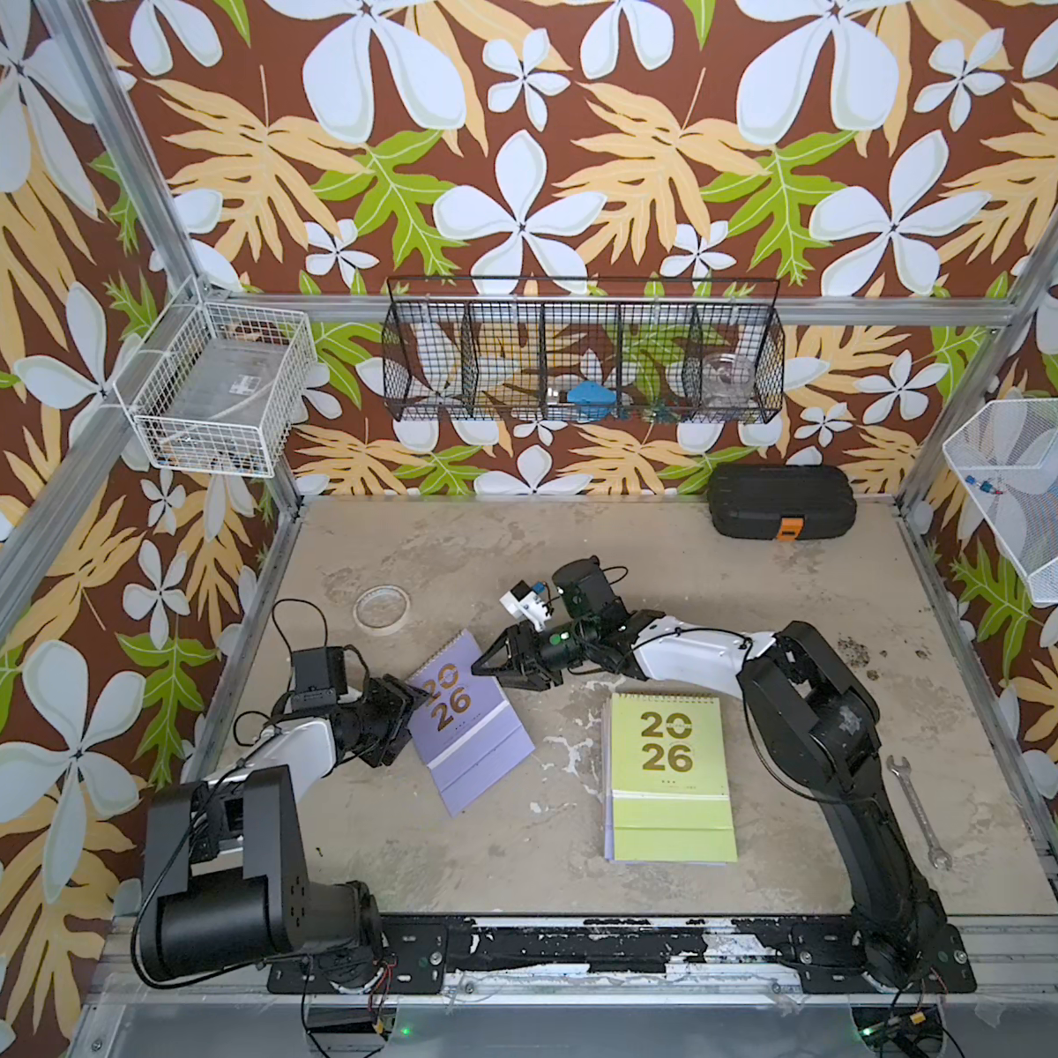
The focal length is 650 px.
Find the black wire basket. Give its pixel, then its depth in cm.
(499, 350), 101.4 cm
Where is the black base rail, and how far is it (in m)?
(830, 949), 0.759 m
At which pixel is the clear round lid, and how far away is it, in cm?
(383, 608), 107.5 cm
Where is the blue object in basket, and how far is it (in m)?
(589, 398), 0.959 m
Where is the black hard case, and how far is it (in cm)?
(765, 502), 116.9 cm
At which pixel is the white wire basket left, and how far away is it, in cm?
(217, 391), 86.7 cm
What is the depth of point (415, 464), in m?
1.218
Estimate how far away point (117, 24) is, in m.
0.711
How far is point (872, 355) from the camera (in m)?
1.027
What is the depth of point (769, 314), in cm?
93.2
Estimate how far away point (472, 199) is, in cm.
84.8
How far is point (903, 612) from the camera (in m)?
1.075
